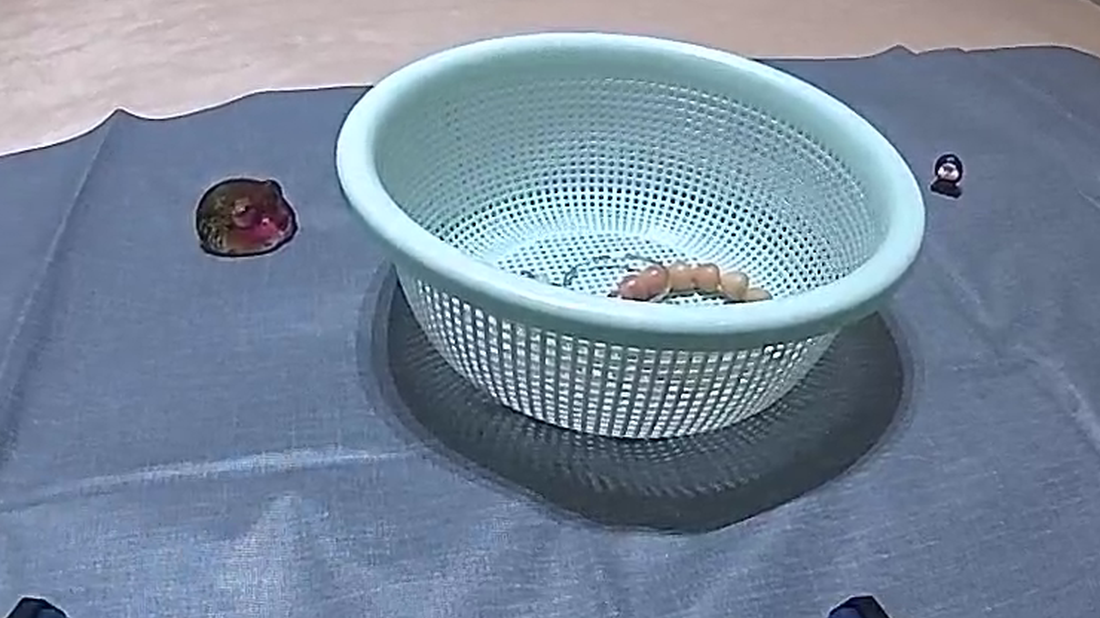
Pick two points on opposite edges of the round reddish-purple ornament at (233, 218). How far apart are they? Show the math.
Physical span ≈ 4.5 cm
Opposite edges: (195, 218), (295, 218)
Span in pixels = 295 − 195 = 100 px
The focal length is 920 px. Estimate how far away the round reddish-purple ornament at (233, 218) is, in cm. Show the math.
Depth = focal length × physical span ÷ span in pixels = 920 × 4.5 ÷ 100 = 41.4 cm
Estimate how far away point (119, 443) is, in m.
0.306
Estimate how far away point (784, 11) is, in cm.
62.8
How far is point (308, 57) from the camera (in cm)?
58.4
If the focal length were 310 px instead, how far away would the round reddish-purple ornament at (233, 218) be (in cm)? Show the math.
Depth = focal length × physical span ÷ span in pixels = 310 × 4.5 ÷ 100 = 13.9 cm
